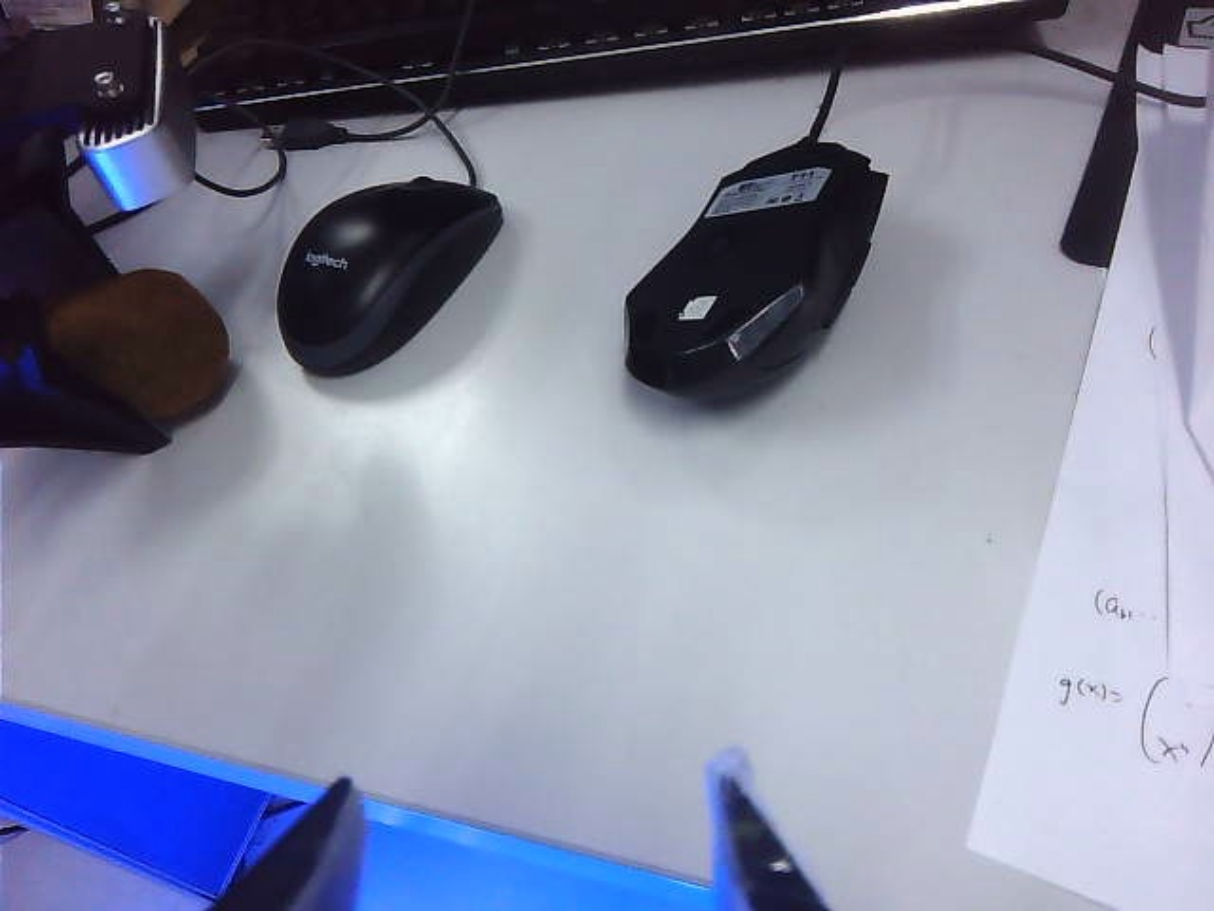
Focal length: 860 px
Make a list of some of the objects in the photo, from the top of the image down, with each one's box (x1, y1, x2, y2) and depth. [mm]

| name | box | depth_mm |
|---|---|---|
| white paper sheet | [969, 104, 1214, 911] | 202 |
| black computer mouse | [626, 140, 888, 399] | 269 |
| black computer mouse | [277, 177, 503, 376] | 319 |

